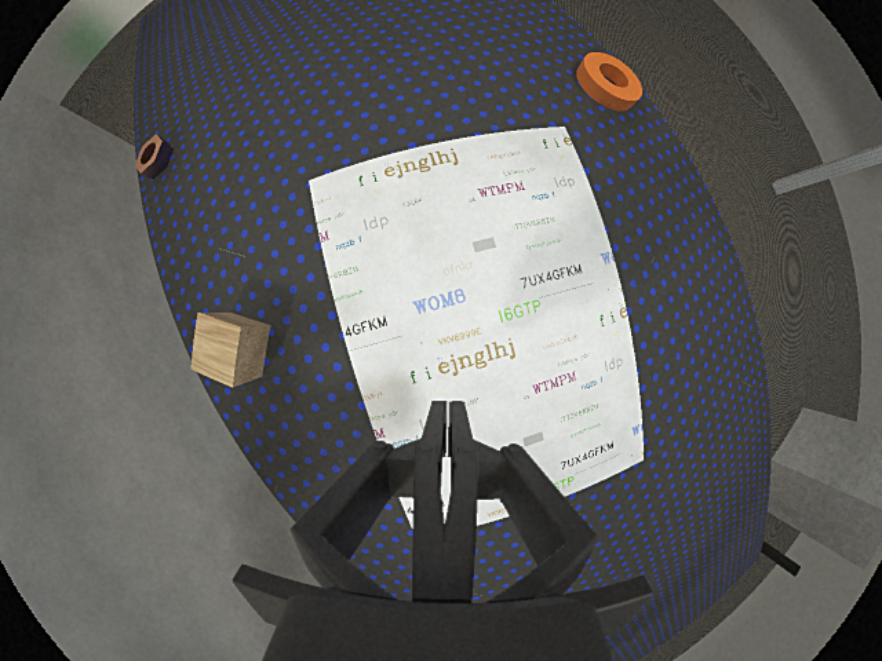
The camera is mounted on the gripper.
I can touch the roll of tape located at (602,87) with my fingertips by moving 5.3 inches right, 9.3 inches up and 4.2 inches forward.
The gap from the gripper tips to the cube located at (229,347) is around 5.6 inches.
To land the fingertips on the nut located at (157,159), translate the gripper 11.0 inches left, 7.5 inches up and 2.9 inches forward.
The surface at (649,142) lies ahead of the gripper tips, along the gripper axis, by 4.8 inches.
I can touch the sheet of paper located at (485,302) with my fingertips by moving 1.0 inches right, 1.6 inches up and 3.3 inches forward.
